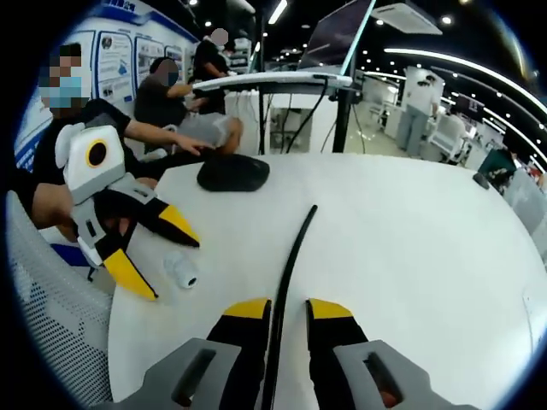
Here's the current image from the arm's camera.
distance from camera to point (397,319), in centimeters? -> 10.7 centimeters.
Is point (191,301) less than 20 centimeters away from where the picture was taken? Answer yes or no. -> Yes.
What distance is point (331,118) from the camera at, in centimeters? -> 152.8 centimeters.
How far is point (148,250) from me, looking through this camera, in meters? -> 0.149 meters.
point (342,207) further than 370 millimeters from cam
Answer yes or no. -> No.
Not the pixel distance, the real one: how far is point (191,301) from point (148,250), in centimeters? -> 7.9 centimeters.
